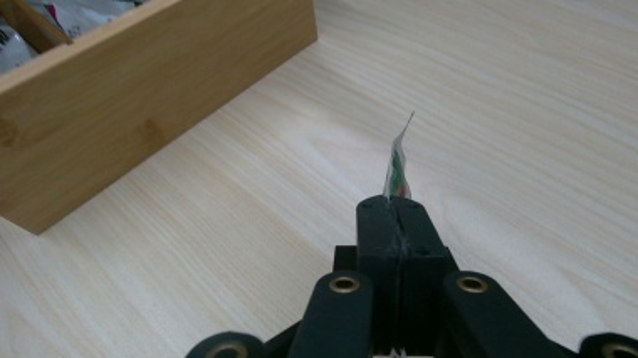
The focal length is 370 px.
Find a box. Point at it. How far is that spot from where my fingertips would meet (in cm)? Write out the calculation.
Where the fingertips would meet: pixel (384, 222), depth ≈ 11.2 cm
Box: pixel (125, 93), depth ≈ 19.9 cm
Forward = object depth − fingertip depth = 19.9 − 11.2 = 8.7 cm
Right of the fingertips ≈ -13.5 cm
Down from the fingertips ≈ -6.6 cm
Straight-line distance = √(forward² + right² + down²) = √(8.7² + (-13.5)² + (-6.6)²) = 17.4 cm
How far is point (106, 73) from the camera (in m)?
0.186
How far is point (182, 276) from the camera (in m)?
0.188
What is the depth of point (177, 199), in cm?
21.4
